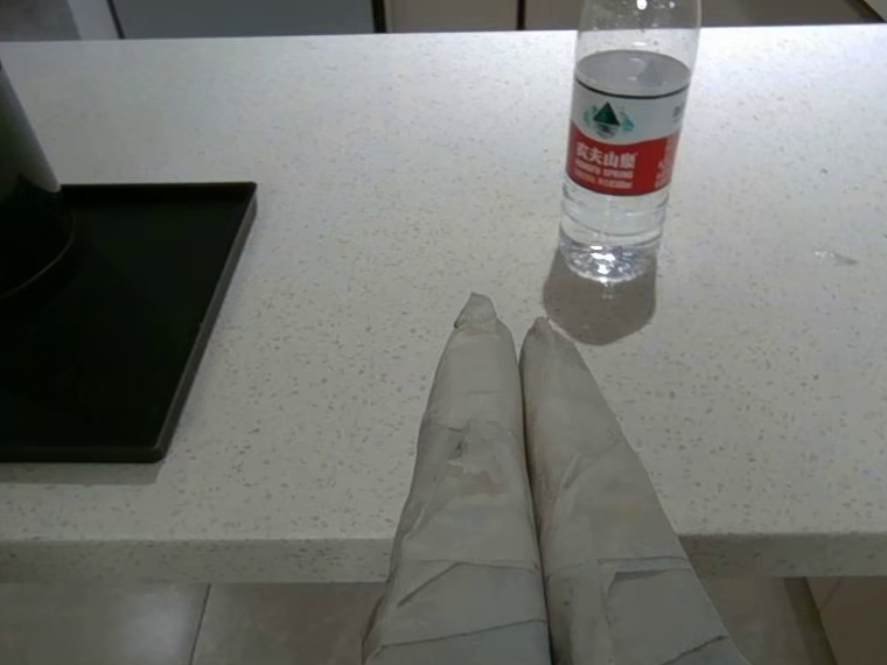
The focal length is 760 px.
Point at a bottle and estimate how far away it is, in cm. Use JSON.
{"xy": [637, 27], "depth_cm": 36.3}
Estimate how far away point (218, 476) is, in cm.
36.1
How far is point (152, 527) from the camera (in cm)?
34.1
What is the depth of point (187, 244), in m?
0.488
